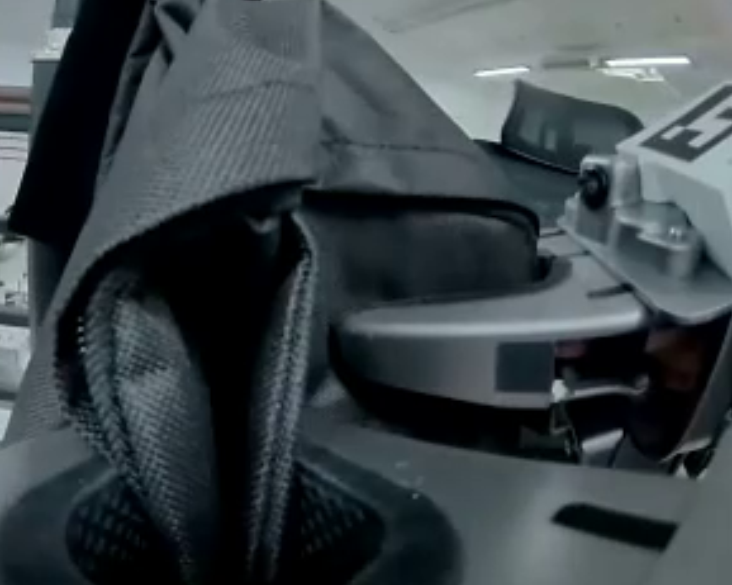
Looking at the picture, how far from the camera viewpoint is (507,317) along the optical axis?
0.392 ft

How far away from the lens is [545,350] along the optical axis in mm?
115

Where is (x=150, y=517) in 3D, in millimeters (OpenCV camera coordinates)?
(-46, 57, 78)

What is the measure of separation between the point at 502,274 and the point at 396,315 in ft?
0.224

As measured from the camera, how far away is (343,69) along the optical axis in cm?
14.0

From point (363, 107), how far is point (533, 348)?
102 millimetres

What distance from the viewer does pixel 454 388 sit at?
12.7 cm

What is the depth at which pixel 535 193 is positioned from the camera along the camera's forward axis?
765 millimetres

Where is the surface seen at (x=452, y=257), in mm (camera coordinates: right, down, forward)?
(34, -13, 160)

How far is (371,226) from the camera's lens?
0.145 metres

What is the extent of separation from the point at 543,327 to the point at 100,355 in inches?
4.53

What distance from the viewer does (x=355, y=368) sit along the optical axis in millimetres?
138

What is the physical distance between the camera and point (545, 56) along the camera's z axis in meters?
5.333

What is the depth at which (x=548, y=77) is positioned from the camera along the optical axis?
18.318ft

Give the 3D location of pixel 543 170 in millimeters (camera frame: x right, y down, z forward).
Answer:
(362, -223, 770)
